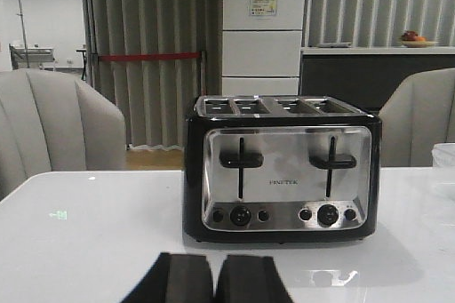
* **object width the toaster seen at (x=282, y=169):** 24.9 cm
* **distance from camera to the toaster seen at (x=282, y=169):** 55.8 cm
